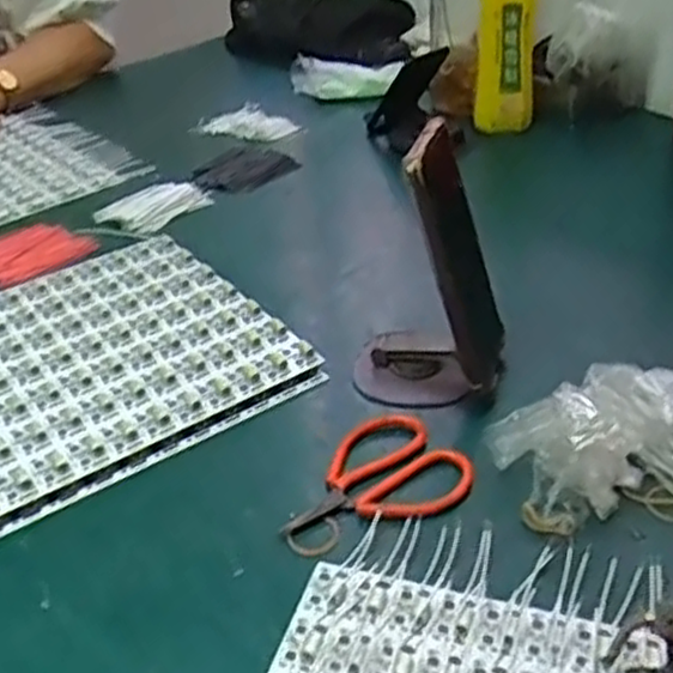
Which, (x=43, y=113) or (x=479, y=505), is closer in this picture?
(x=479, y=505)

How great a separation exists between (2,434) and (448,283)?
0.288 m

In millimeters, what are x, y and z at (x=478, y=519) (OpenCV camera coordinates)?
(77, 99, 476)

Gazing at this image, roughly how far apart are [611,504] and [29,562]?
31.7cm

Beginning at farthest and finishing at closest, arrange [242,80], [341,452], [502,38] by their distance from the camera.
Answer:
[242,80] > [502,38] > [341,452]

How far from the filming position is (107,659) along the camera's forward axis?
43.7cm

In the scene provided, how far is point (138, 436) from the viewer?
54.7 centimetres

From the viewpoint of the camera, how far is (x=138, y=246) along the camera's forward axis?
29.01 inches

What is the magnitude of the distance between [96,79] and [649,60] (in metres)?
0.646

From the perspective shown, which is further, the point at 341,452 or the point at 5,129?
the point at 5,129

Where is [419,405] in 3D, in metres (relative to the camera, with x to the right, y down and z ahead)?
(0.053, 0.044, 0.565)

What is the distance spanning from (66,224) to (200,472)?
36.4cm

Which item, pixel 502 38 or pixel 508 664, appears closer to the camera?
pixel 508 664

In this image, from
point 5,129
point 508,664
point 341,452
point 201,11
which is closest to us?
point 508,664

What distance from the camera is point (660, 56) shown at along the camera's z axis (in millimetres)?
836

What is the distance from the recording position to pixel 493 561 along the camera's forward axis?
0.457 metres

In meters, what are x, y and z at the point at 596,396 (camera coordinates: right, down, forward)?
(0.140, 0.032, 0.470)

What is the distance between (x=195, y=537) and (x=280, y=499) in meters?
0.052

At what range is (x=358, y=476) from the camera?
51.6 centimetres

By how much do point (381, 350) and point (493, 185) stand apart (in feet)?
1.269

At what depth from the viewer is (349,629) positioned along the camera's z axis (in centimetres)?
43.4

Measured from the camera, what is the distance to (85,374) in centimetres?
59.8

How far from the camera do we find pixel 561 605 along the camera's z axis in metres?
0.433
